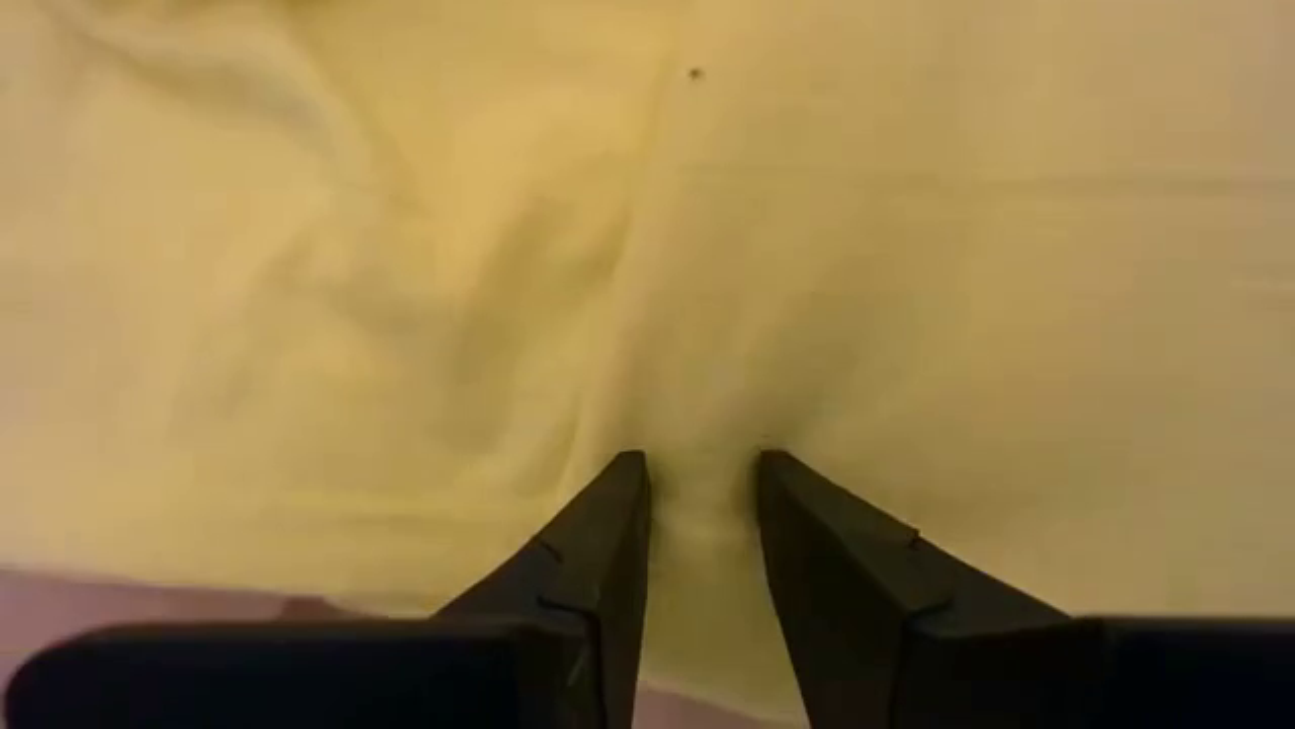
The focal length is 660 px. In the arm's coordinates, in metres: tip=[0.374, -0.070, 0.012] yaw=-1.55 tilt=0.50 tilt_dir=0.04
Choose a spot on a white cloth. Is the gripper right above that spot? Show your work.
White cloth: pixel (933, 280)
Spot straight below the gripper: (711, 484)
Offset right in the image ≈ 0.039 m
Offset up in the image ≈ 0.035 m
Image right, in the arm's axes = (cos(yaw), sin(yaw)) = (cos(-1.55), sin(-1.55)) = (0.021, -1.000)
Image up, in the arm's axes = (-sin(yaw), cos(yaw)) = (1.000, 0.021)
Move = offset right × image right + offset up × image up = 0.039 × (0.021, -1.000) + 0.035 × (1.000, 0.021) = (0.036, -0.038) m
New position = tip + move = (0.374, -0.070) + (0.036, -0.038) = (0.410, -0.108) m
Length of the move = √(0.036² + (-0.038)²) = 0.052 m
Lined up (within 0.02 m)? 0.052 ≥ 0.02, so no
